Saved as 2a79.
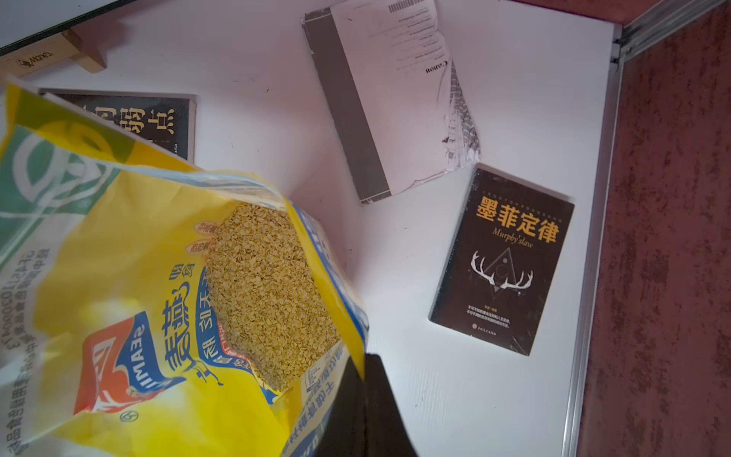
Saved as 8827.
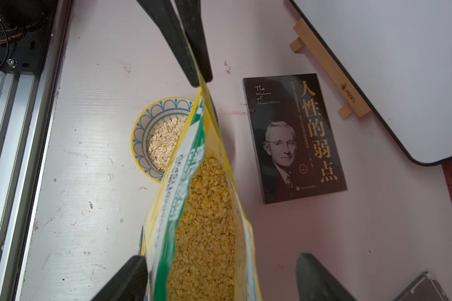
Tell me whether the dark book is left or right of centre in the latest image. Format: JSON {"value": "right"}
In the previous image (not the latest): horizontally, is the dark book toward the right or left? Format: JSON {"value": "right"}
